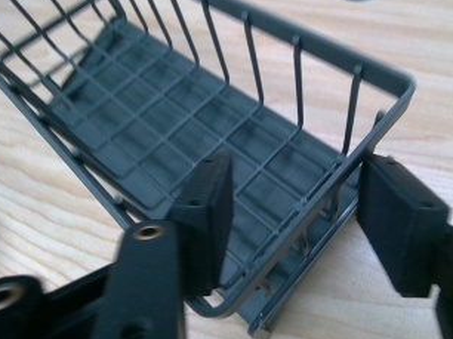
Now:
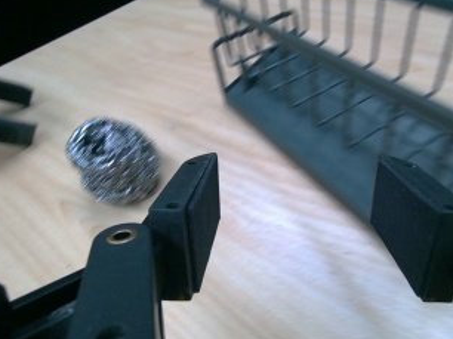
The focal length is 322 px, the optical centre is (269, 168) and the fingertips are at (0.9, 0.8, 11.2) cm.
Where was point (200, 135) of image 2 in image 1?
[25, 173]
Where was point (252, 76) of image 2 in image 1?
[70, 89]
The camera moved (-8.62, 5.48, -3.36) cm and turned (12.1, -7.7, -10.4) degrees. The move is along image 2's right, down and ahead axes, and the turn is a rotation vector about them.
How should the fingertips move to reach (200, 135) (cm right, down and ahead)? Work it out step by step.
In image 1: (25, 173)
Lens distortion: small
Without the rotation = (25, 173) rotated by (-12.1, 7.7, 10.4) degrees = (82, 201)
Shift in x = 82 - 200 = -118 px
Pixels from centre = 82 - 269 = -187 px
Depth = (focal length * move right - pixels from centre * move ahead) / shift = (322 * (-8.62) - (-187) * (-3.36)) / (-118) = (-2775.64 - 628.32) / (-118) = -3403.96 / (-118) = 28.8 cm
Right of the camera = (x - centre x) * depth / focal length = (200 - 269) * 28.8 / 322 = -6.2 cm
Down from the camera = (y - centre y) * depth / focal length = (135 - 168) * 28.8 / 322 = -3.0 cm
Offset = (right, down, depth) - fingertips = (-6.2, -3.0, 28.8) - (0.9, 0.8, 11.2) = (-7.1, -3.8, 17.6) cm
Would the fingertips close on that exact spot? no
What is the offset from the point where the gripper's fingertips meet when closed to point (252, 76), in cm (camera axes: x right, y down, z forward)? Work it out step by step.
In image 1: (70, 89)
Lens distortion: small
Without the rotation = (70, 89) rotated by (-12.1, 7.7, 10.4) degrees = (141, 134)
Shift in x = 141 - 252 = -111 px
Pixels from centre = 141 - 269 = -128 px
Depth = (focal length * move right - pixels from centre * move ahead) / shift = (322 * (-8.62) - (-128) * (-3.36)) / (-111) = (-2775.64 - 430.08) / (-111) = -3205.72 / (-111) = 28.9 cm
Right of the camera = (x - centre x) * depth / focal length = (252 - 269) * 28.9 / 322 = -1.5 cm
Down from the camera = (y - centre y) * depth / focal length = (76 - 168) * 28.9 / 322 = -8.3 cm
Offset = (right, down, depth) - fingertips = (-1.5, -8.3, 28.9) - (0.9, 0.8, 11.2) = (-2.4, -9.1, 17.7) cm
Would the fingertips close on that exact spot? no
